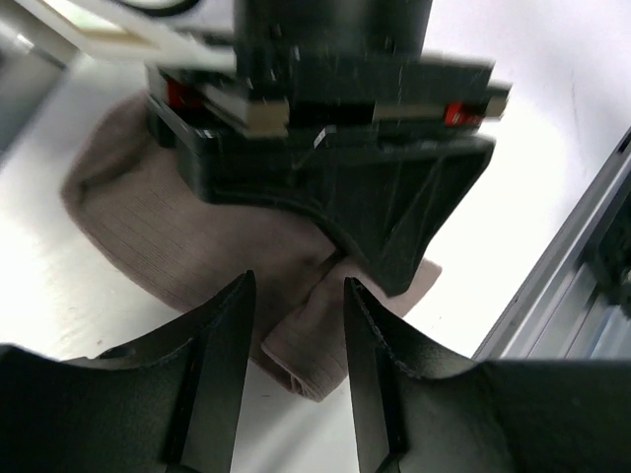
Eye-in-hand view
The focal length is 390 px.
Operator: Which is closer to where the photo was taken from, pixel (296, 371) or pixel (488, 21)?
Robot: Pixel (296, 371)
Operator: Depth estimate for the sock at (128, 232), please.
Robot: 14.7 centimeters
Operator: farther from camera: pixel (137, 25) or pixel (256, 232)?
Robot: Pixel (256, 232)
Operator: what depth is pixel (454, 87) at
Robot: 10.4 centimeters
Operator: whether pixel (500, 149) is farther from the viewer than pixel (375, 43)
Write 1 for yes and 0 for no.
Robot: 1
